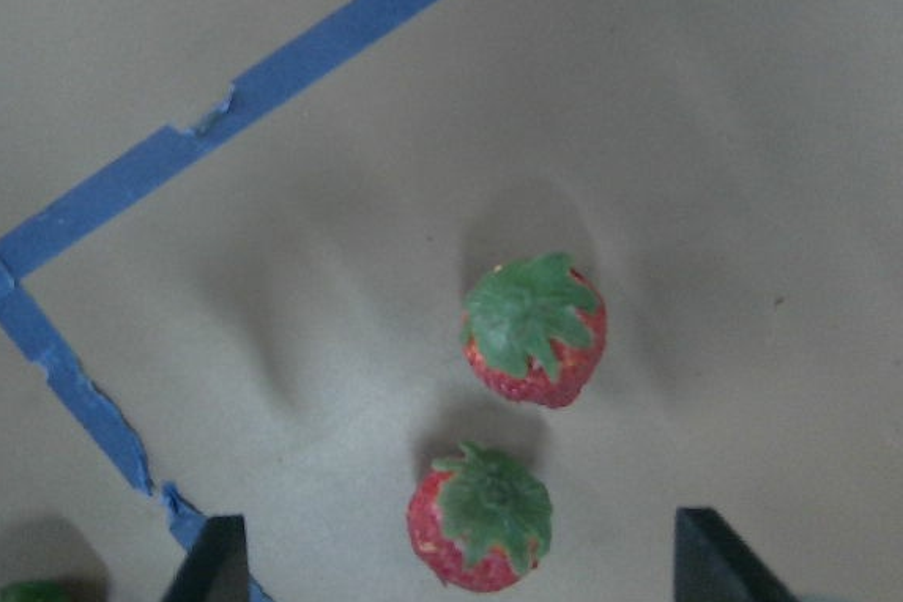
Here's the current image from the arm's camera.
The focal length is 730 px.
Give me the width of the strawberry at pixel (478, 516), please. approximately 3.0 centimeters
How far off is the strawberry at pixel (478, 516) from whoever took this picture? approximately 15.9 centimeters
